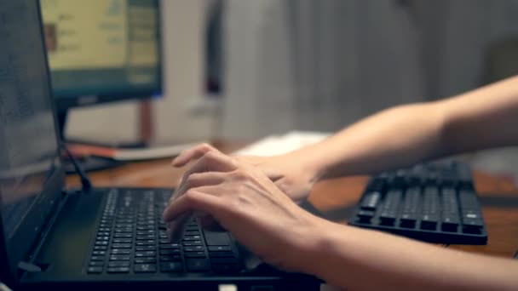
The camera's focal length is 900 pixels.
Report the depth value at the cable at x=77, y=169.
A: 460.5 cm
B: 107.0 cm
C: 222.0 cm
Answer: B: 107.0 cm
